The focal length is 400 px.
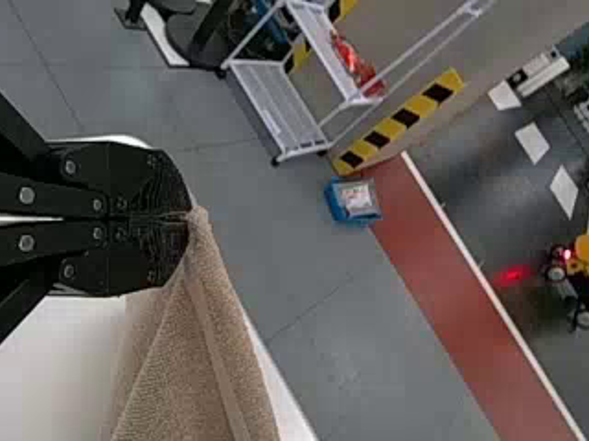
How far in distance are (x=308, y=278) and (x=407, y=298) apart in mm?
700

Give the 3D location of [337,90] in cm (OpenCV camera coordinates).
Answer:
(22.7, -67.3, 205.1)

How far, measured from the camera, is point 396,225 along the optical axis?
94.14 inches

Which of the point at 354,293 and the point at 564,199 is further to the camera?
the point at 564,199

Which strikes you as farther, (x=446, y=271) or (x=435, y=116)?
(x=446, y=271)

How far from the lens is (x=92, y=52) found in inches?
62.49

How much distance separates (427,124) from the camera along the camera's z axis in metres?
2.172

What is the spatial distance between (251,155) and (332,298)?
0.752m

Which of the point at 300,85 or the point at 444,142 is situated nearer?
the point at 300,85

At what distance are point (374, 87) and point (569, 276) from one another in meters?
3.139

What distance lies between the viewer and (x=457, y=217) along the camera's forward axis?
9.979ft

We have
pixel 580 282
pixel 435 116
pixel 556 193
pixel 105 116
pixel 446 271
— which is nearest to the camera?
pixel 105 116

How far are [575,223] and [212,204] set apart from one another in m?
5.956

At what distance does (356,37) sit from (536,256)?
3139 millimetres

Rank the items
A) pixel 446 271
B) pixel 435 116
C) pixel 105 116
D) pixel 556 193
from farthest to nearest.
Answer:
pixel 556 193
pixel 446 271
pixel 435 116
pixel 105 116

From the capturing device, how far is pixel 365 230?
2.160m

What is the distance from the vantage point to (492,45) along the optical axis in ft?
5.139

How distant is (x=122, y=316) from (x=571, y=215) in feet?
22.181

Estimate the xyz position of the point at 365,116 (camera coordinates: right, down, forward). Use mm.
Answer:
(358, -522, 1974)

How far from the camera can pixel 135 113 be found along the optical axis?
157.5cm

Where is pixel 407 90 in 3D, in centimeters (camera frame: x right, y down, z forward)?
(53.1, -60.7, 182.2)

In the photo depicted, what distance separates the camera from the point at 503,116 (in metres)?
5.711

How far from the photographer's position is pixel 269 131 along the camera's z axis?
6.284 feet
